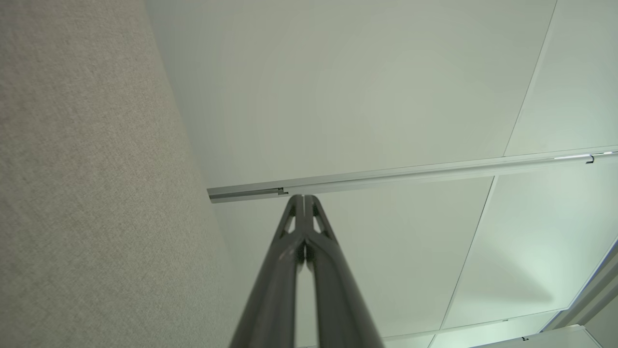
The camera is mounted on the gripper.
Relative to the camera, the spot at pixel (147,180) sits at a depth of 23.7 centimeters.
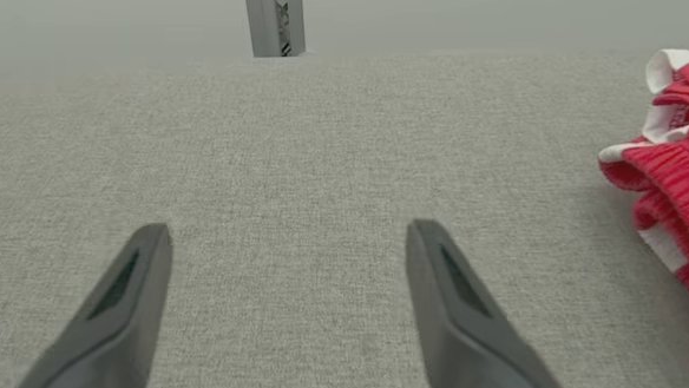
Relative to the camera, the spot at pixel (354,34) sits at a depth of 71.4 centimeters.
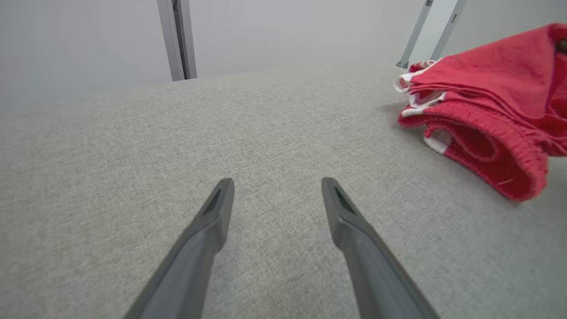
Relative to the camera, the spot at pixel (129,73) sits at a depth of 49.2 centimeters.
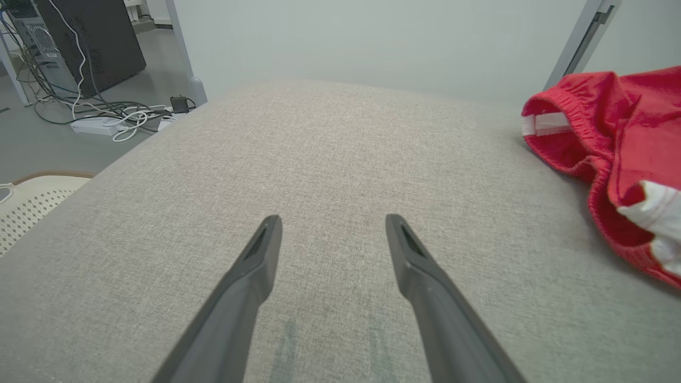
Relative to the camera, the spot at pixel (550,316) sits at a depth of 14.9 centimeters.
